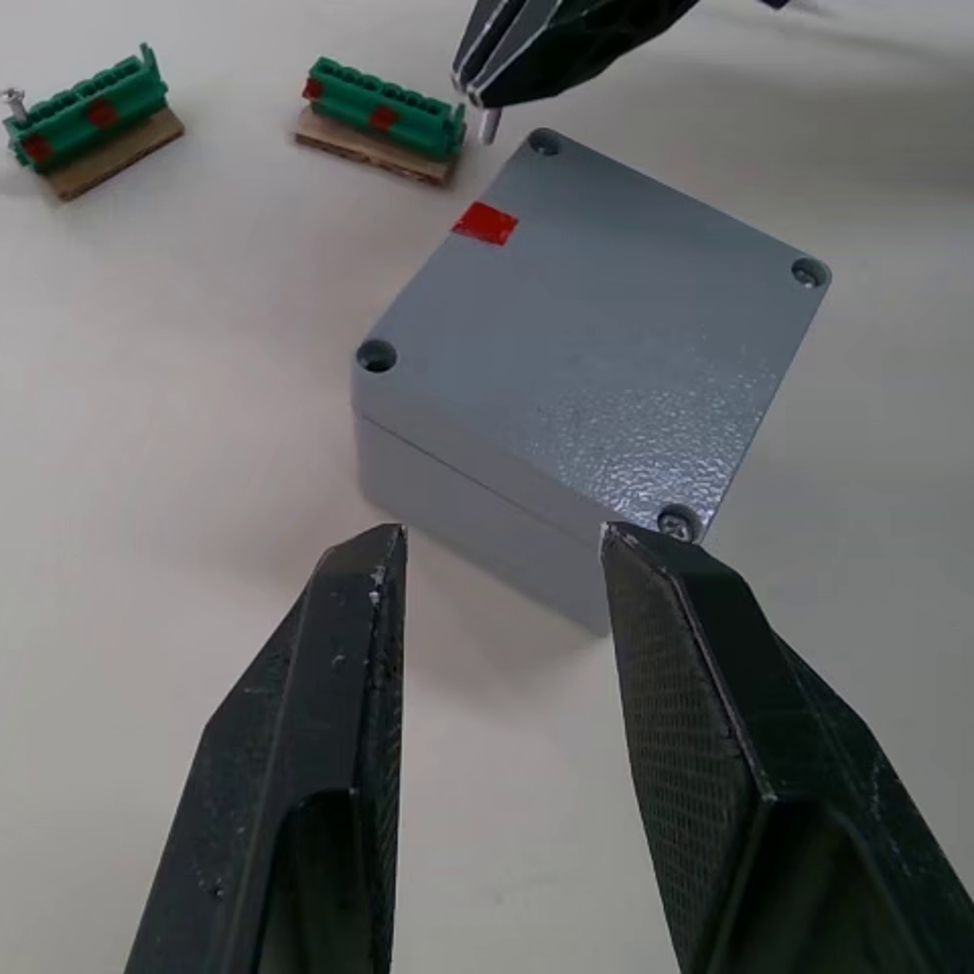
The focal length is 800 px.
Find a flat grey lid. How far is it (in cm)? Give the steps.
Pixel: (593, 348)
Edges: (428, 263), (756, 428)
Size in the image = √((756 - 428)² + (428 - 263)²) = 367 px
Actual size ≈ 7.1 cm
Depth = focal length × actual size / size in the image = 800 × 7.1 / 367 = 15.5 cm
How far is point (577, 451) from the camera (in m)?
0.14
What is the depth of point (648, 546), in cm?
8.7
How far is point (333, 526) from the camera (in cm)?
19.5
